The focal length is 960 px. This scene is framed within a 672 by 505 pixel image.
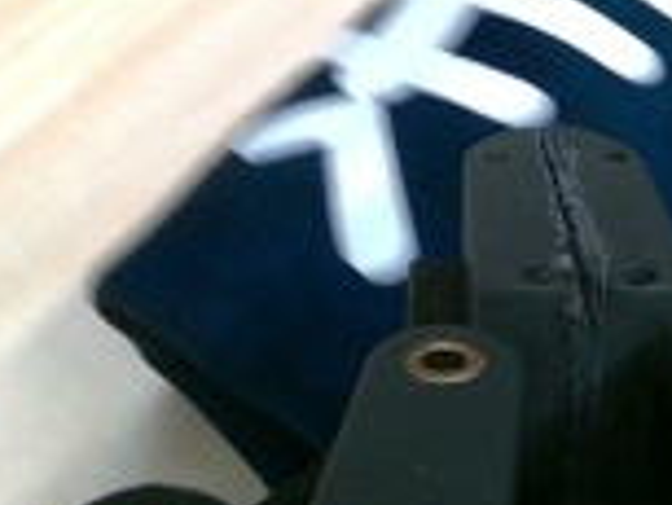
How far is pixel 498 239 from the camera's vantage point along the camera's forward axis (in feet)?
0.284

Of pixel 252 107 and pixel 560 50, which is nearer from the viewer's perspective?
pixel 560 50

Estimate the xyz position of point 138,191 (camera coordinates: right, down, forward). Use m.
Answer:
(-0.039, -0.013, 0.201)

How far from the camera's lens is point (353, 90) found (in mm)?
159

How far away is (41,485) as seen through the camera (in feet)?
0.577

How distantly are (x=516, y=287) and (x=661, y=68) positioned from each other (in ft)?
0.292

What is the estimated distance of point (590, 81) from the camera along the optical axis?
151mm

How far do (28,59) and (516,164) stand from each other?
0.146 m

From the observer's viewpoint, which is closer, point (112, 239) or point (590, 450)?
point (590, 450)

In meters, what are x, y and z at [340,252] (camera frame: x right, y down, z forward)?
(0.001, 0.000, 0.139)

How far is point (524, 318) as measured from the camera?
8.0cm

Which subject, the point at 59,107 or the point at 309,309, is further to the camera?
the point at 59,107

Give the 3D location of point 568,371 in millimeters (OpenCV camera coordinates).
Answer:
(20, 10, 80)

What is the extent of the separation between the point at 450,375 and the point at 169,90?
0.505 ft

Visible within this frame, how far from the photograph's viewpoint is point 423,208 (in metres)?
0.144

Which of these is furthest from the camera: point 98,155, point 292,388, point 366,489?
point 98,155

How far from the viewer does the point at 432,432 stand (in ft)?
0.215

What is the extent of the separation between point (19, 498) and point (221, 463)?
3.4 centimetres

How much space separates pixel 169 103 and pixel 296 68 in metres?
0.029

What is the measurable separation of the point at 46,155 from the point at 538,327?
0.481 ft

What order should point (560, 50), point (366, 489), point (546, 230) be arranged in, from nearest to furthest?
point (366, 489) < point (546, 230) < point (560, 50)

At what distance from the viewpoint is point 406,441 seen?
2.55 inches

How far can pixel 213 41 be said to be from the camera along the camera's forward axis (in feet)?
0.716
